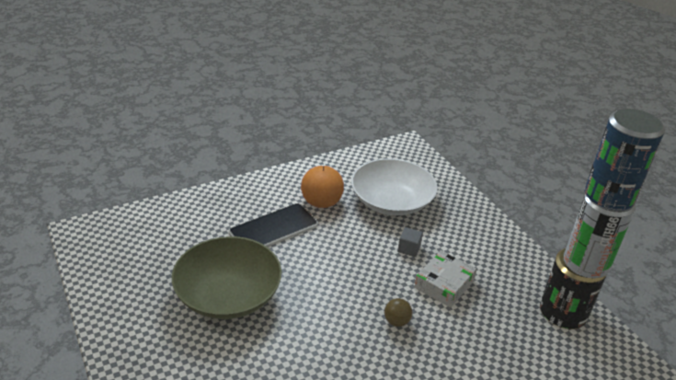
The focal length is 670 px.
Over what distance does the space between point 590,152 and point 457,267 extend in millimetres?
1786

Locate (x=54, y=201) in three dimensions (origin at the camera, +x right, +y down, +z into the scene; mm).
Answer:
(-964, 38, 2252)

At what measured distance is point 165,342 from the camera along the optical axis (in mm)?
968

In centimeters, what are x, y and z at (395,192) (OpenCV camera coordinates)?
(10.8, 0.5, 127.4)

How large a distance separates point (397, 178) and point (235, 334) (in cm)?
47.2

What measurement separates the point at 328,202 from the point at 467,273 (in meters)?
0.280

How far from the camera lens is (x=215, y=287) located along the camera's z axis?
1.055 metres

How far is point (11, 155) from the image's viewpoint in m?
2.444

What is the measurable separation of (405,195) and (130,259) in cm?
51.2

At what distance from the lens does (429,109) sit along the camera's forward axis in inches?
112.49

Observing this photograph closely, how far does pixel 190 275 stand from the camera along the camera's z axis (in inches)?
41.51

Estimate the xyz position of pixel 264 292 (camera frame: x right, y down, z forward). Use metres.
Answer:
(-0.115, 0.160, 1.042)

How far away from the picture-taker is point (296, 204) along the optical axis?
1.224 meters

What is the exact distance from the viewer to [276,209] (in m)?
1.223

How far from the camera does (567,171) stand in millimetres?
2544

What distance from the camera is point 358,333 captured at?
1.002 m

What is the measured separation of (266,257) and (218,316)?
0.146 metres

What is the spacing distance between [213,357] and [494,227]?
1.826ft
